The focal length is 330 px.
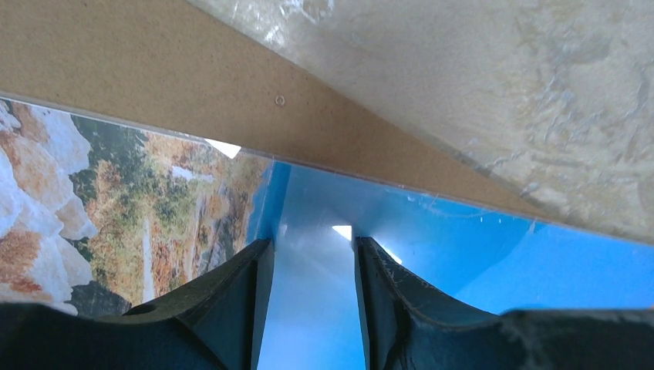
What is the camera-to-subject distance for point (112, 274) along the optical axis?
16.0 cm

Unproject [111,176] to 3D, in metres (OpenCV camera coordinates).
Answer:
(-0.094, -0.005, 0.140)

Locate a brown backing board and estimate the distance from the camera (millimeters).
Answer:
(154,100), 129 millimeters

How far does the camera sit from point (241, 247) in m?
0.156

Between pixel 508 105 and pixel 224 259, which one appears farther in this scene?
pixel 224 259

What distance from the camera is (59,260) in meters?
0.156

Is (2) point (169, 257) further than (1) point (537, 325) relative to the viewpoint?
Yes

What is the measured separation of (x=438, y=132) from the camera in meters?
0.137

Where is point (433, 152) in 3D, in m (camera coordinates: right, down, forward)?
(0.043, -0.015, 0.140)

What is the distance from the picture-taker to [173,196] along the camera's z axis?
0.145 metres

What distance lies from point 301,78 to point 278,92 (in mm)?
11

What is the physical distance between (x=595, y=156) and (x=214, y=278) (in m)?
0.160

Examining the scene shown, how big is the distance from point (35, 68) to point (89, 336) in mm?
134

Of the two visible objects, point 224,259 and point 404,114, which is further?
point 224,259

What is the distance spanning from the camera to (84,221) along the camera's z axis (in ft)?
0.487

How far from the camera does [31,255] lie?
0.155 meters

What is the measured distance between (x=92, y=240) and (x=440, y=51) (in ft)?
0.567

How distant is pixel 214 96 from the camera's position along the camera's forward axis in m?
0.130
